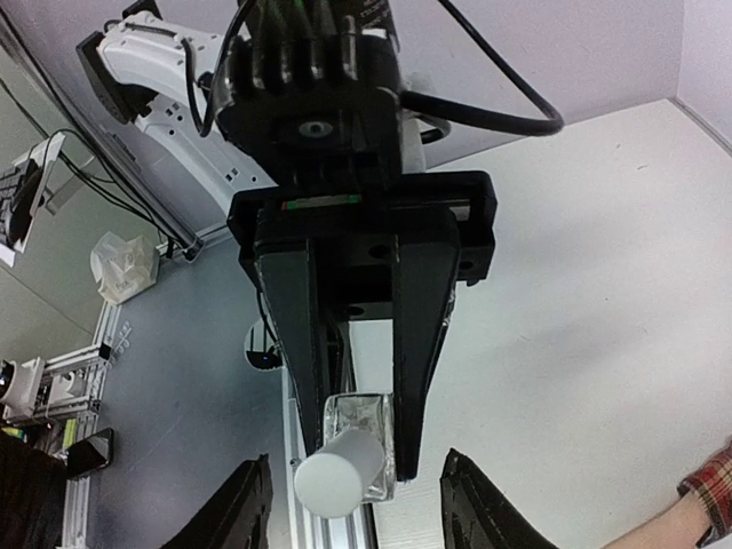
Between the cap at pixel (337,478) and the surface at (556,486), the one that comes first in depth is the cap at pixel (337,478).
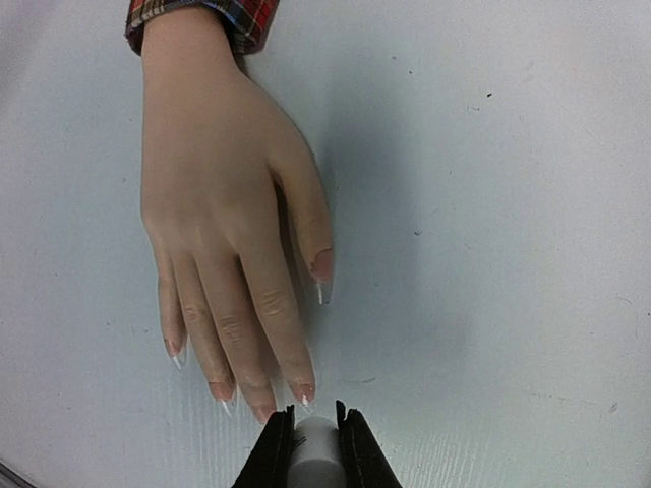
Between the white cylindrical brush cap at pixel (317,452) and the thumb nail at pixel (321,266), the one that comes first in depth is the white cylindrical brush cap.
